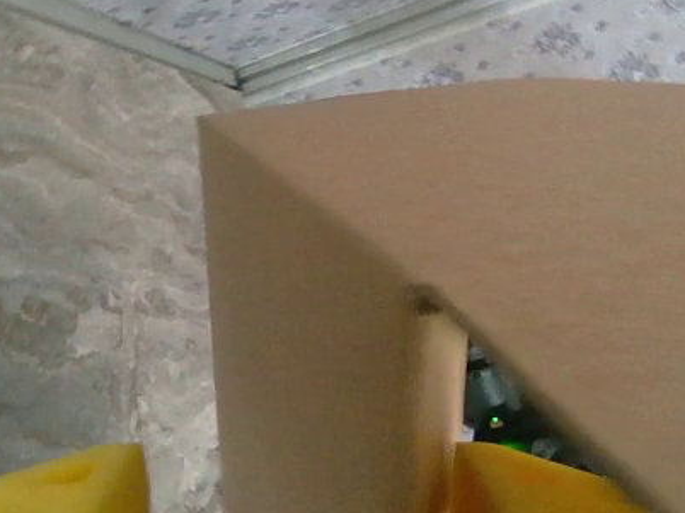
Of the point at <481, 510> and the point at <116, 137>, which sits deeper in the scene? point at <116, 137>
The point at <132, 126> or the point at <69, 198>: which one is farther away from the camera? point at <132, 126>
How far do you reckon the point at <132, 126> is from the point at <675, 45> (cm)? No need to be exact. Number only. 57
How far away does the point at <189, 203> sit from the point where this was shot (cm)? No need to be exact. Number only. 62
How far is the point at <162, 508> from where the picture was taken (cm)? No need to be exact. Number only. 49
